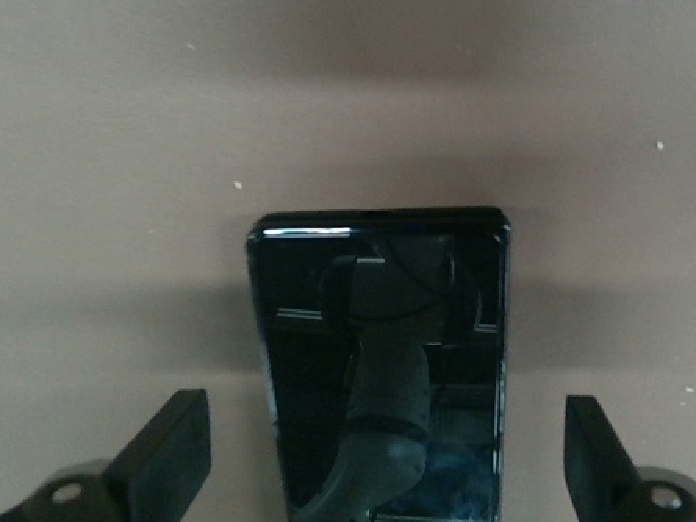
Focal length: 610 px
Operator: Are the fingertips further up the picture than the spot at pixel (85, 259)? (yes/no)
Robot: No.
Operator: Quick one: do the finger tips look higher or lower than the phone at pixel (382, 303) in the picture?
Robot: Lower.
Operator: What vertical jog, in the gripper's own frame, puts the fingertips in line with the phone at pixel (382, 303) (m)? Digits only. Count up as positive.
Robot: 0.03
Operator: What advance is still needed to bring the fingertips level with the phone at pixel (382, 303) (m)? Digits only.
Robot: 0.01
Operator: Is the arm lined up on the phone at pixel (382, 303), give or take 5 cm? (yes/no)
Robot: Yes.
